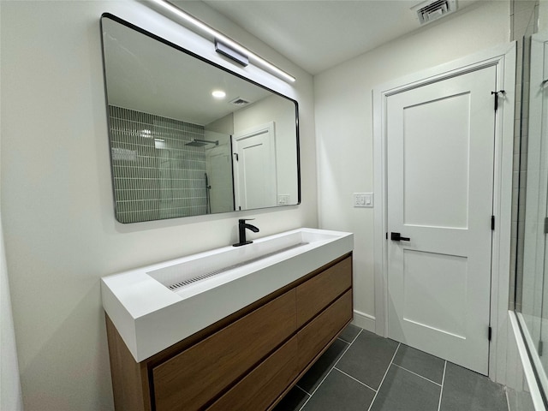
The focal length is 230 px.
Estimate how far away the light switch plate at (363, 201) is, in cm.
205.3
